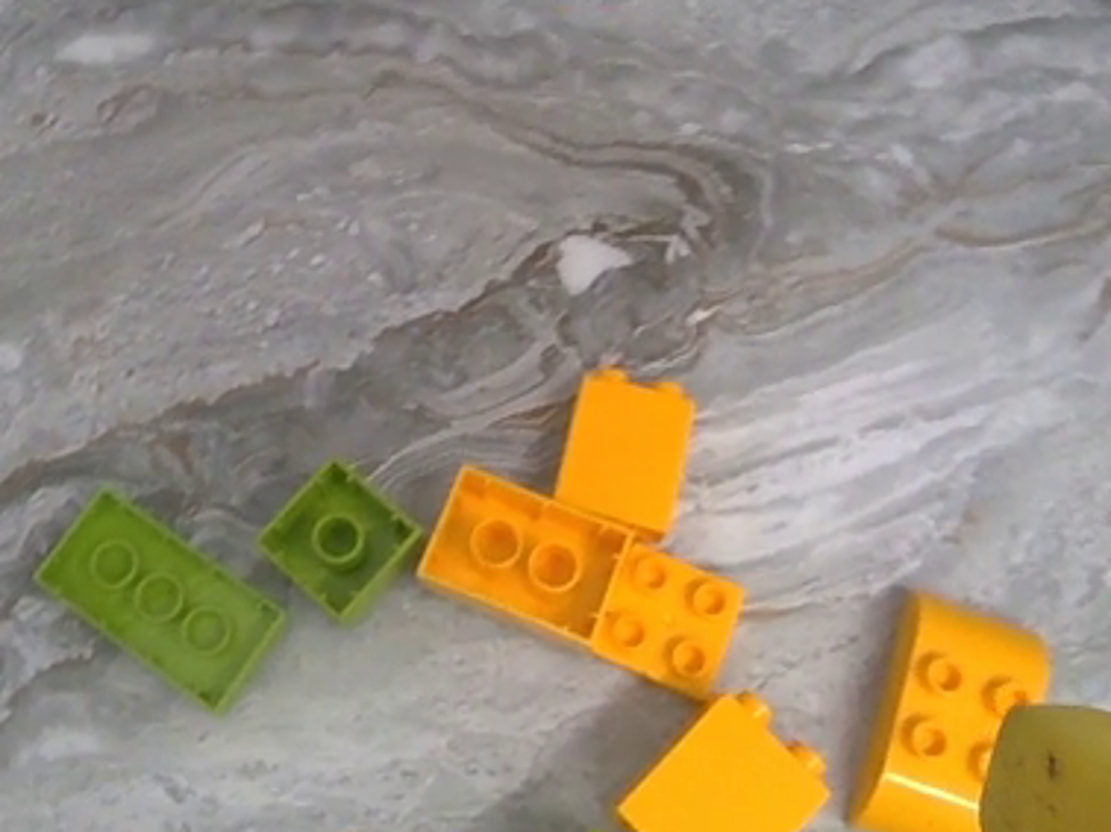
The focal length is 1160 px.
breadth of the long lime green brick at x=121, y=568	3.0 cm
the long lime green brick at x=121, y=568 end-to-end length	6.4 cm
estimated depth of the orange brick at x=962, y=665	28.1 cm
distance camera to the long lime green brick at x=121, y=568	31.3 cm
